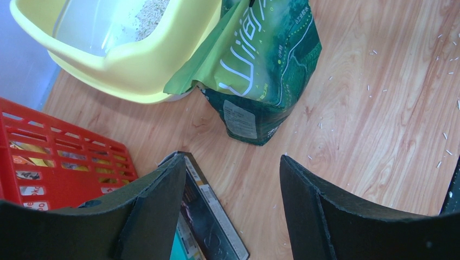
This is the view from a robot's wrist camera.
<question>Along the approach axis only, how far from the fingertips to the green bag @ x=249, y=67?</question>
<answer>Still 10 centimetres.</answer>
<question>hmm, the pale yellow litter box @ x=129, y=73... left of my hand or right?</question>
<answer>My answer: left.</answer>
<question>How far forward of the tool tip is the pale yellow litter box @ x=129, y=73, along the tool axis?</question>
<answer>I'd say 15 centimetres.</answer>
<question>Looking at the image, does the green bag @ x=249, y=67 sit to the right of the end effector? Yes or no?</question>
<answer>Yes.</answer>
